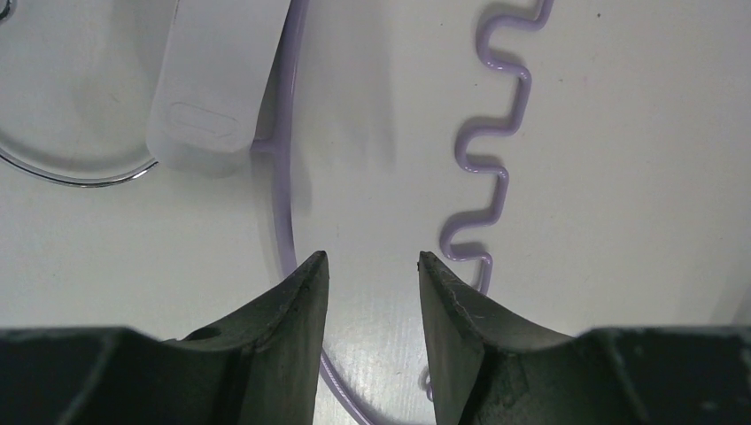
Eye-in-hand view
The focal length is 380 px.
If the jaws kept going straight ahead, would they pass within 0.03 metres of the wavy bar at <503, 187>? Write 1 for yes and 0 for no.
0
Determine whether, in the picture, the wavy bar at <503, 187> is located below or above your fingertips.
above
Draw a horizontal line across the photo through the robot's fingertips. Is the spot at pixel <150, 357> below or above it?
below
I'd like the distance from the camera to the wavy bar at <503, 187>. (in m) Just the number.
0.200
